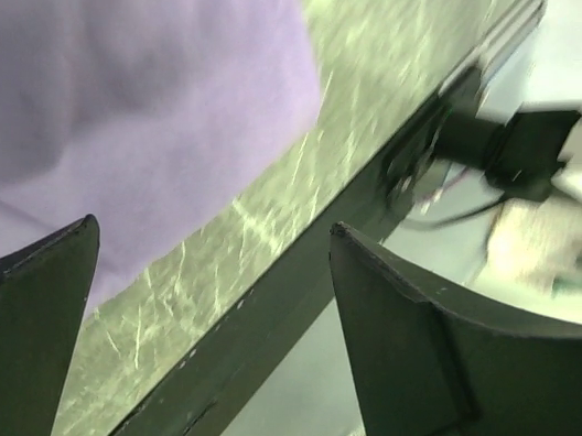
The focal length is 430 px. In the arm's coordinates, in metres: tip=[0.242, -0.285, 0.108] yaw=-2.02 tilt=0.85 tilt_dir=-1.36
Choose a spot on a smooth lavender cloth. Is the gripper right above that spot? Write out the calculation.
Smooth lavender cloth: pixel (139, 17)
Where the gripper would land: (103, 164)
Error right in the image ≈ 0.021 m
Error up in the image ≈ 0.065 m
Image right, in the arm's axes = (cos(yaw), sin(yaw)) = (cos(-2.02), sin(-2.02)) = (-0.434, -0.901)
Image up, in the arm's axes = (-sin(yaw), cos(yaw)) = (0.901, -0.434)
Move = error right · image right + error up · image up = 0.021 · (-0.434, -0.901) + 0.065 · (0.901, -0.434) = (0.049, -0.047) m
Target = tip + move = (0.242, -0.285) + (0.049, -0.047) = (0.291, -0.332) m
Length of the move = √(0.049² + (-0.047)²) = 0.068 m
Lined up (within 0.02 m)? 0.068 ≥ 0.02, so no
